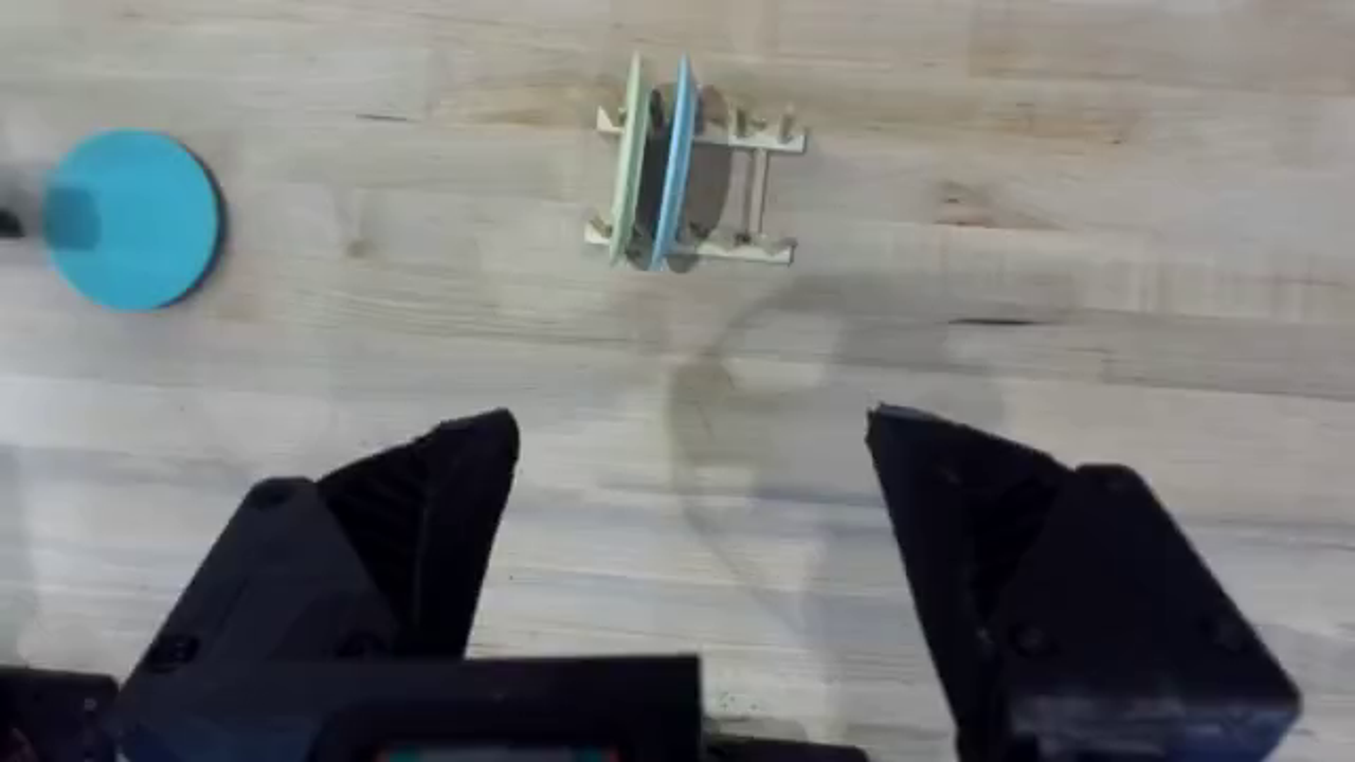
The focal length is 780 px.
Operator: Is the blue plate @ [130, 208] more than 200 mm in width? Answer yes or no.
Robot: No
